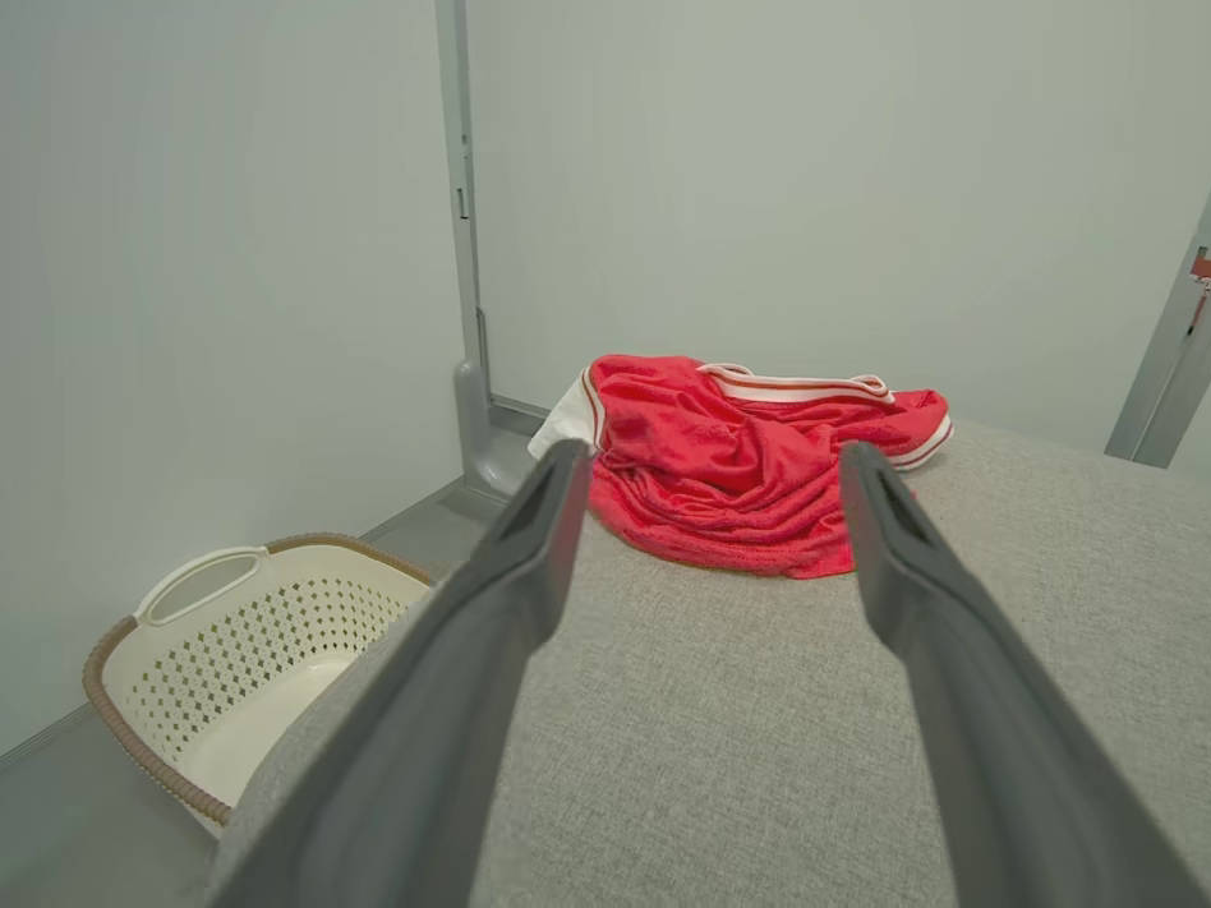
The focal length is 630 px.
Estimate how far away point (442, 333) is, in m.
0.769
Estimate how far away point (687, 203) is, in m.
0.855
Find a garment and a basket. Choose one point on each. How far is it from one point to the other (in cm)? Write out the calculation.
Garment: at (714, 437), depth ≈ 36.2 cm
Basket: at (261, 618), depth ≈ 61.8 cm
Gap across the image ≈ 48.5 cm
Depth gap = 61.8 − 36.2 = 25.6 cm
Total distance = √(gap across the image² + depth gap²) = √(48.5² + 25.6²) = 54.8 cm
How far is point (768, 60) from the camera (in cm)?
74.7
